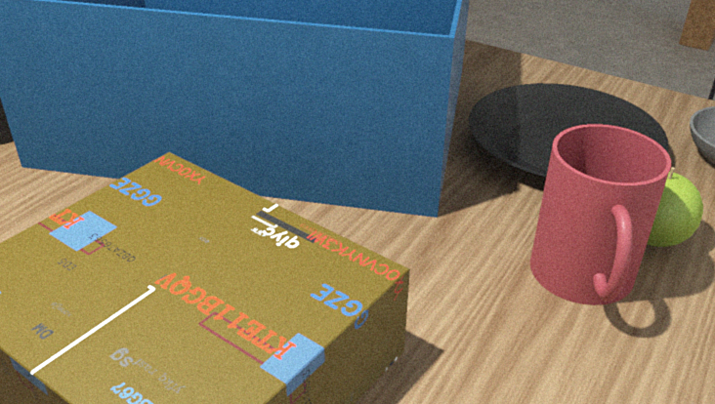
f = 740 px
Question: Tell me if pixel 404,124 is beyond 410 millimeters from the camera.
Answer: yes

Question: Judging by depth only, is pixel 347,245 nearer to the viewer than pixel 292,140?
Answer: yes

Question: Which is nearest the camera out of pixel 470,343 and pixel 49,178?
Answer: pixel 470,343

Question: How far is the mug at 597,212 located from pixel 404,124, in millimetres?
Answer: 173 millimeters

Question: For the log: distance between pixel 347,245 and pixel 49,178, in millimetres?
Answer: 351 millimeters

